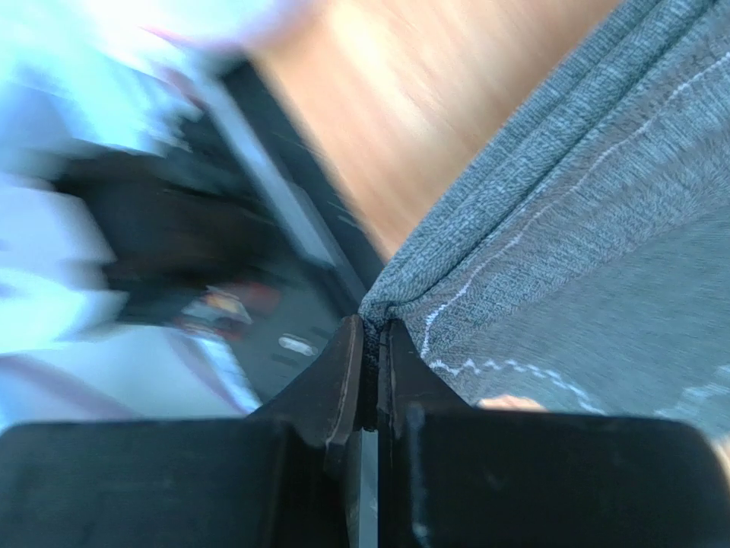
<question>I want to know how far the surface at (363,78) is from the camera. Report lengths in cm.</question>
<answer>Its depth is about 30.6 cm.</answer>
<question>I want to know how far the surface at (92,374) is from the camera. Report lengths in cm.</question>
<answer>Its depth is about 46.3 cm.</answer>
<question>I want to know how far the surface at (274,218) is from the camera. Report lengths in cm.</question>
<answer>Its depth is about 34.7 cm.</answer>
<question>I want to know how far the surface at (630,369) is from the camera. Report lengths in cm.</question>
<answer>Its depth is about 25.0 cm.</answer>
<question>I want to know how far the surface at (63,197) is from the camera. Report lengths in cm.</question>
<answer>Its depth is about 22.3 cm.</answer>
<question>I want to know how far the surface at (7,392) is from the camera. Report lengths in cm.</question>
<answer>Its depth is about 53.4 cm.</answer>
